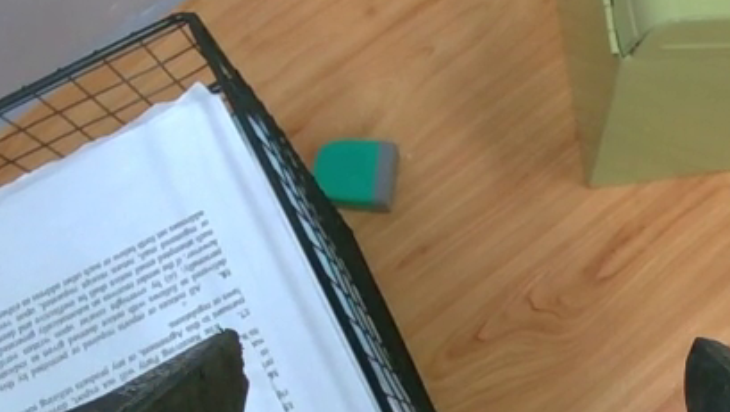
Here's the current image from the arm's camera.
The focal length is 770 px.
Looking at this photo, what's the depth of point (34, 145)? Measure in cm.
Close to 58.2 cm.
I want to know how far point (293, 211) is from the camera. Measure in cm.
Maybe 25.9 cm.
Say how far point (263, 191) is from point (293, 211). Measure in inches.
They're about 1.9 in apart.
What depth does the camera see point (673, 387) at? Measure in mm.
445 mm or so.
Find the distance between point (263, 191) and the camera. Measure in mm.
Depth: 303 mm.
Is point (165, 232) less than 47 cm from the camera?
Yes.
